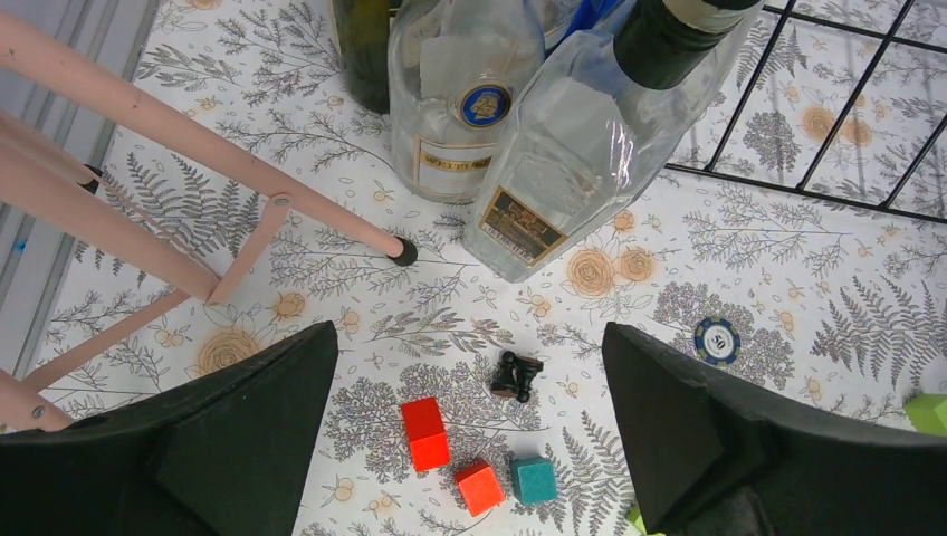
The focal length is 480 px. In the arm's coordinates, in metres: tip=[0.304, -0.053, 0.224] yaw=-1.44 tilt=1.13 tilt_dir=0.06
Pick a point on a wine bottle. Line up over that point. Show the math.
Wine bottle: pixel (363, 56)
Going straight down, the gripper lands at: (424, 369)
Offset right in the image ≈ -0.052 m
Offset up in the image ≈ 0.200 m
Image right, in the arm's axes = (cos(yaw), sin(yaw)) = (cos(-1.44), sin(-1.44)) = (0.130, -0.991)
Image up, in the arm's axes = (-sin(yaw), cos(yaw)) = (0.991, 0.130)
Move = offset right * image right + offset up * image up = -0.052 * (0.130, -0.991) + 0.200 * (0.991, 0.130) = (0.191, 0.078) m
Target = tip + move = (0.304, -0.053) + (0.191, 0.078) = (0.495, 0.025) m
Distance to move = sqrt(0.191^2 + 0.078^2) = 0.206 m
Already lined up (within 0.02 m)? 0.206 >= 0.02, so no
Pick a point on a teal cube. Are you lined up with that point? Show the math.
Teal cube: pixel (534, 478)
Going straight down, the gripper lands at: (424, 369)
Offset right in the image ≈ 0.074 m
Offset up in the image ≈ -0.073 m
Image right, in the arm's axes = (cos(yaw), sin(yaw)) = (cos(-1.44), sin(-1.44)) = (0.130, -0.991)
Image up, in the arm's axes = (-sin(yaw), cos(yaw)) = (0.991, 0.130)
Move = offset right * image right + offset up * image up = 0.074 * (0.130, -0.991) + (-0.073) * (0.991, 0.130) = (-0.063, -0.083) m
Target = tip + move = (0.304, -0.053) + (-0.063, -0.083) = (0.241, -0.136) m
Distance to move = sqrt((-0.063)^2 + (-0.083)^2) = 0.104 m
Lined up (within 0.02 m)? 0.104 >= 0.02, so no
